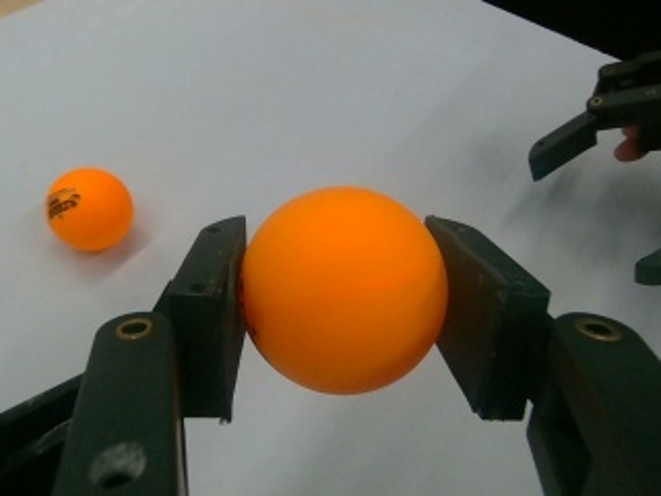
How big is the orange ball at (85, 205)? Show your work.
True span ≈ 3.8 cm
Edge pixels: (58, 178), (118, 238)
Span in pixels = √((118 − 58)² + (238 − 178)²) = 85 px
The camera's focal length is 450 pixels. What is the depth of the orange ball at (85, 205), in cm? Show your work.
Depth = focal length × true span ÷ span in pixels = 450 × 3.8 ÷ 85 = 20.1 cm
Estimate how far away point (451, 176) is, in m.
0.290
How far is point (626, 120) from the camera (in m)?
0.238
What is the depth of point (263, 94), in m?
0.314
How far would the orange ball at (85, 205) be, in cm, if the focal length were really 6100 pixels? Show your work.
Depth = focal length × true span ÷ span in pixels = 6100 × 3.8 ÷ 85 = 272.7 cm
